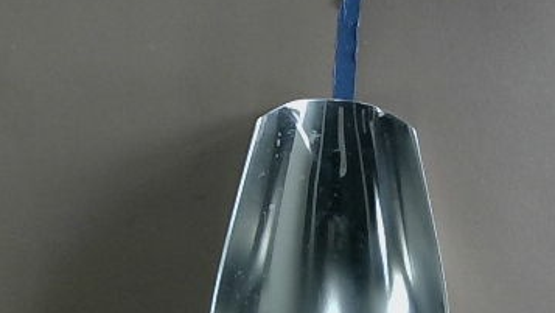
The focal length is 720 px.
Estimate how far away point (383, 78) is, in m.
0.336
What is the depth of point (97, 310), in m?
0.327
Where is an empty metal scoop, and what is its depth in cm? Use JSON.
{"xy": [330, 301], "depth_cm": 30.6}
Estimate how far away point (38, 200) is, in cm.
32.8
